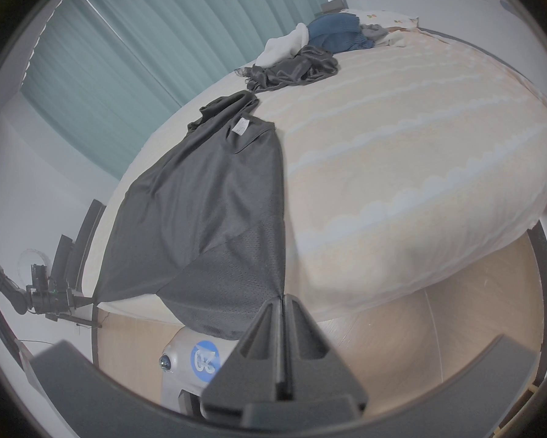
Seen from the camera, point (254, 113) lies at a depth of 26.4 cm.
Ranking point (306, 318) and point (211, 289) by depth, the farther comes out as point (211, 289).
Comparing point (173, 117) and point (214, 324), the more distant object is point (173, 117).
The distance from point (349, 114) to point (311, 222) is 14.7 cm.
